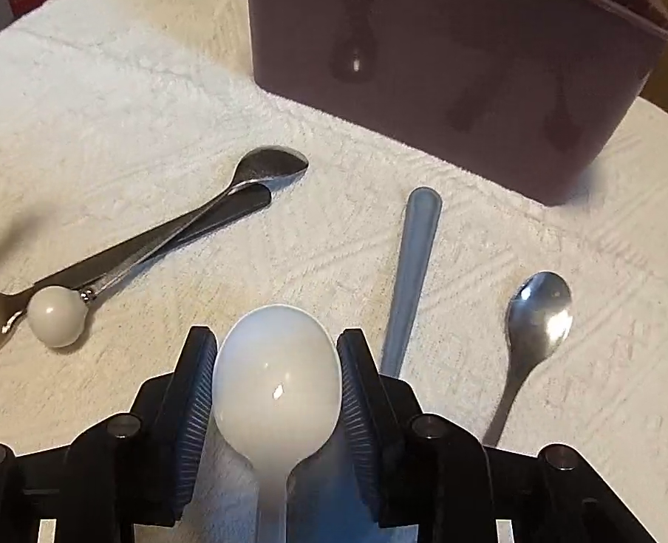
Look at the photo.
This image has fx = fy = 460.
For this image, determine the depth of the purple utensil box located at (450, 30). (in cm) 15 centimetres.
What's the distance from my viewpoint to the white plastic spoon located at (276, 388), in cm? 10 centimetres.
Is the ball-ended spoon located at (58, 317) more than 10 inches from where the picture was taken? No.
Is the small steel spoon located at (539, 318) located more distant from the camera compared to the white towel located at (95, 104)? No.
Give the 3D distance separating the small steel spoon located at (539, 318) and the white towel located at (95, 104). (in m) 0.24 metres.
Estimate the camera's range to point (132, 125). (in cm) 20 centimetres.
